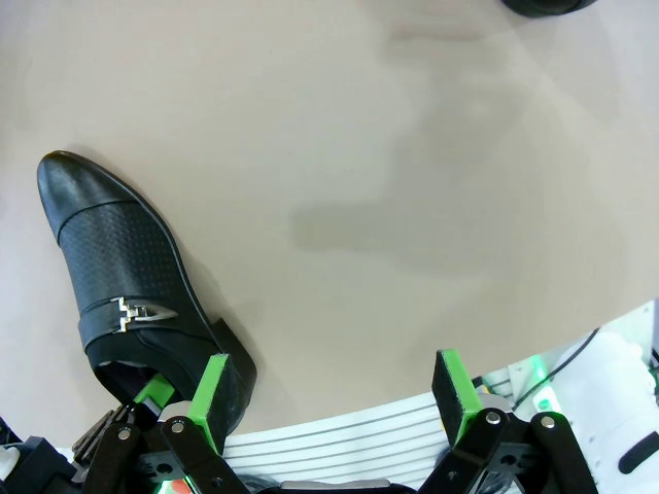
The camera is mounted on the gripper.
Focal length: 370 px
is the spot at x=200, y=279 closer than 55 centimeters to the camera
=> yes
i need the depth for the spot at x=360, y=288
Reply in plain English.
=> The estimated depth of the spot at x=360, y=288 from the camera is 27.9 centimeters.
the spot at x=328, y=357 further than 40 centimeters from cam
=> no
